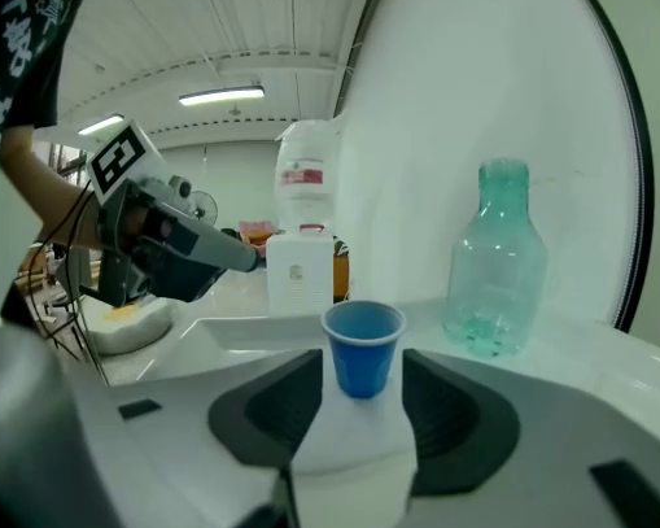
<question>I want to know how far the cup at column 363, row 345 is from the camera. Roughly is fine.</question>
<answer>approximately 6 inches</answer>
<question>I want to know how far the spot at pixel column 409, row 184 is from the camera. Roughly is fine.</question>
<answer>approximately 26 inches</answer>
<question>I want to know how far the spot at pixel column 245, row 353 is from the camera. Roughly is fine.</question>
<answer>approximately 9 inches</answer>
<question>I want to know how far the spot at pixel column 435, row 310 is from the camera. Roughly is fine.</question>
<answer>approximately 12 inches</answer>
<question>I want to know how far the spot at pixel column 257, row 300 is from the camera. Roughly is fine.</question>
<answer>approximately 90 inches</answer>
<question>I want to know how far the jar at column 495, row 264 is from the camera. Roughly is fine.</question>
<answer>approximately 7 inches</answer>
